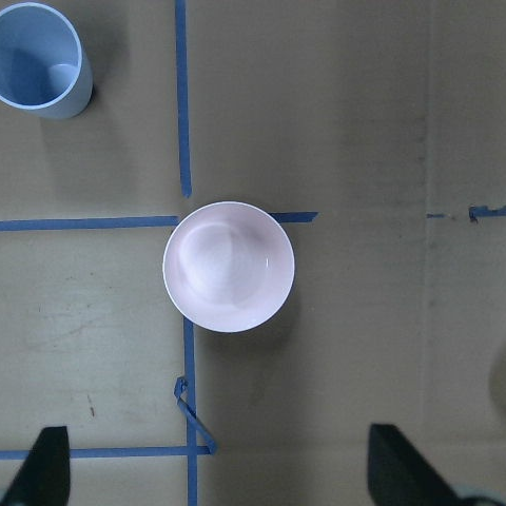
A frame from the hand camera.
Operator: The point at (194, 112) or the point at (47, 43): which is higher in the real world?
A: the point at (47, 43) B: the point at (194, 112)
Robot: A
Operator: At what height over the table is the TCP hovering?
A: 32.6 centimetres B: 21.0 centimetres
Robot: A
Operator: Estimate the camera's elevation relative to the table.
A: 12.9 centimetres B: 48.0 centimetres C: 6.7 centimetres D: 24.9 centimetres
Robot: B
